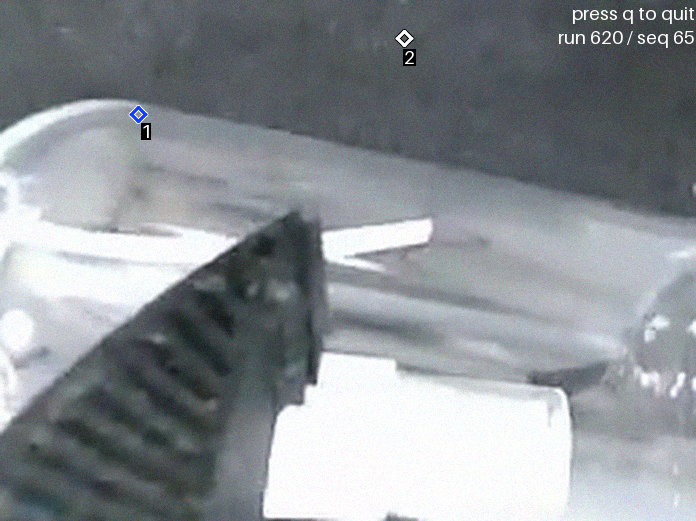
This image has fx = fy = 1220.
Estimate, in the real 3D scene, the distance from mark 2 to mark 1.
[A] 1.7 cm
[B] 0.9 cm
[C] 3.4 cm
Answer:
C
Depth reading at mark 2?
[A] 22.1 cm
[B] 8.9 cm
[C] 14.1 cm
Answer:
C
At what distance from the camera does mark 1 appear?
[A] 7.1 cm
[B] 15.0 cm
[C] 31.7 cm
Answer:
B
